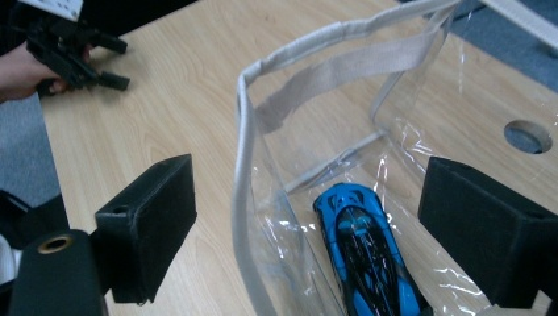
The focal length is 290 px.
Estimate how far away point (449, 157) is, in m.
0.340
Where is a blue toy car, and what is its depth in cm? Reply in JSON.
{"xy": [380, 292], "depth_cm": 24.6}
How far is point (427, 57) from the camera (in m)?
0.235
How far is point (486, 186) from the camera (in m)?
0.074
